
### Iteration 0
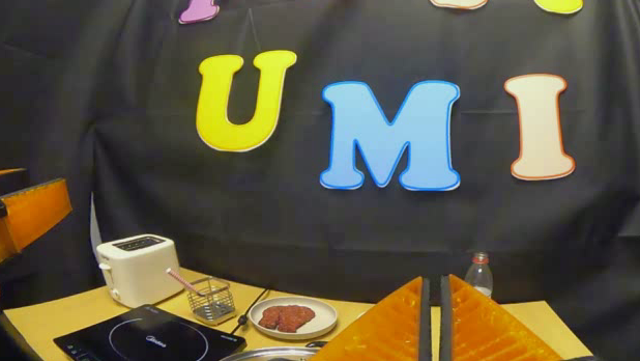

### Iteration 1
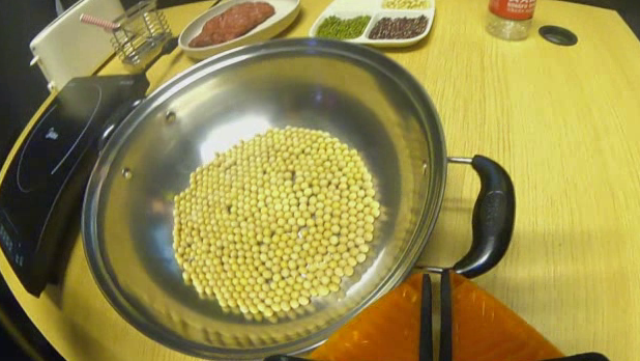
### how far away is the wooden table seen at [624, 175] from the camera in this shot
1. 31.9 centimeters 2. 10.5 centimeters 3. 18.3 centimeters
3.

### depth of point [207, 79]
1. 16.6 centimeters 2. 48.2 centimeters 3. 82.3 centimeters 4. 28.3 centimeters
4.

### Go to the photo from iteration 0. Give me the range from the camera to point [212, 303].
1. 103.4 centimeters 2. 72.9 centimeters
2.

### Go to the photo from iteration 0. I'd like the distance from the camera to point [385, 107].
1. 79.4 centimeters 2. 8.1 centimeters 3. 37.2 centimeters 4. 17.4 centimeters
1.

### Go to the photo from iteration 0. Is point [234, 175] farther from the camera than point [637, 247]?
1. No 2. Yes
2.

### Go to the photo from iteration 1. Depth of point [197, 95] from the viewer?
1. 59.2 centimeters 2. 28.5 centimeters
2.

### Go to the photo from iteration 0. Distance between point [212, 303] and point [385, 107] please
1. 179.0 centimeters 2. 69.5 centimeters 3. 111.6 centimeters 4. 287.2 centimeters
2.

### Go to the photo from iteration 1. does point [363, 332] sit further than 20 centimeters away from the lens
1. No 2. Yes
1.

